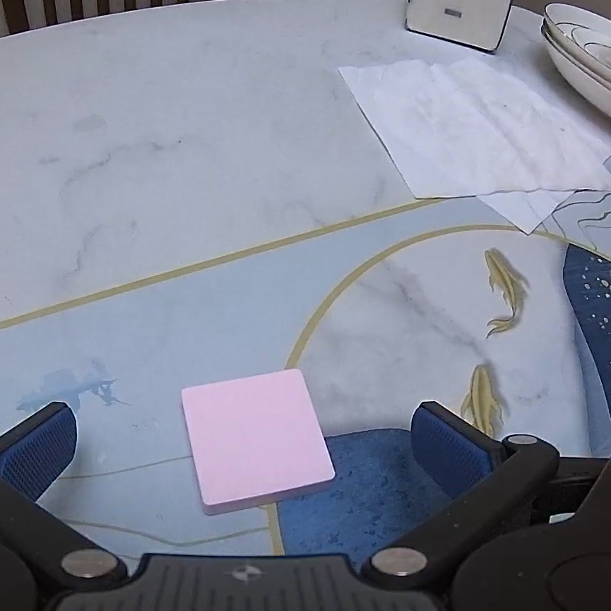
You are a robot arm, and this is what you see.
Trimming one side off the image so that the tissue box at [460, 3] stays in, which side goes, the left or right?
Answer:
left
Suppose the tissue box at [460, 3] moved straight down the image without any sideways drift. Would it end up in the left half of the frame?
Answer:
no
